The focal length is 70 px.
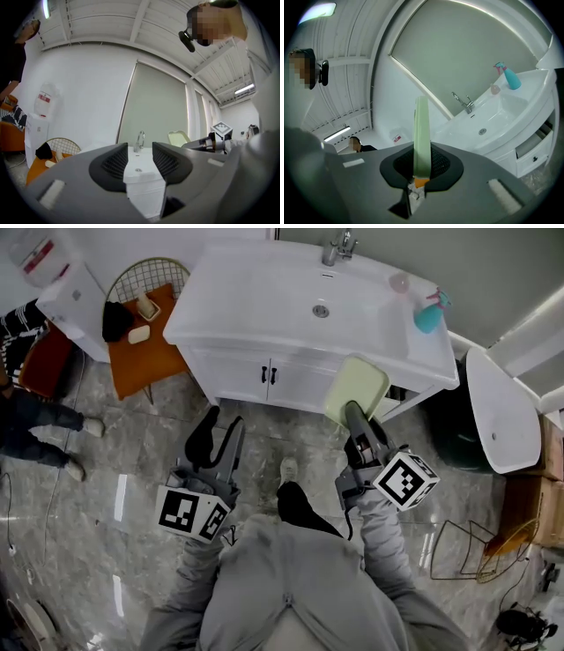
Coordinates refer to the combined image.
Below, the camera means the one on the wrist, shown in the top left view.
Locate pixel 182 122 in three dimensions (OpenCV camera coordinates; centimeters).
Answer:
(92.3, 24.2, 130.8)

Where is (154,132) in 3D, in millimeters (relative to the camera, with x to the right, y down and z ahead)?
(227, 347, 1047)

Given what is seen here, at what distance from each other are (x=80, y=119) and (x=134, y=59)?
1393 mm

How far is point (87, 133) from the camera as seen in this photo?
615 millimetres

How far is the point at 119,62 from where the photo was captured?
0.992 m

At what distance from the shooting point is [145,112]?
1.080m

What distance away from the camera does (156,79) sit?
1.355 m

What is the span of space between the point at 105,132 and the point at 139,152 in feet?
1.473

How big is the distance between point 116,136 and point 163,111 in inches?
35.64

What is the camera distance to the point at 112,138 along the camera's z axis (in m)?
0.697

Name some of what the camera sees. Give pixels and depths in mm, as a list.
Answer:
- sink (139,171): 317 mm
- soap dish (179,138): 253 mm

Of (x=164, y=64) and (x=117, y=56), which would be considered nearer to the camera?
(x=117, y=56)

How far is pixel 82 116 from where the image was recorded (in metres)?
0.637

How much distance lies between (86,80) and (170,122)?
158.6 cm

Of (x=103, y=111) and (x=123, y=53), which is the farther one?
(x=123, y=53)

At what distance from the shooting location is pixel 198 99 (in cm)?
174.6

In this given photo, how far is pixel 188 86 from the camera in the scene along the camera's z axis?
1.596m
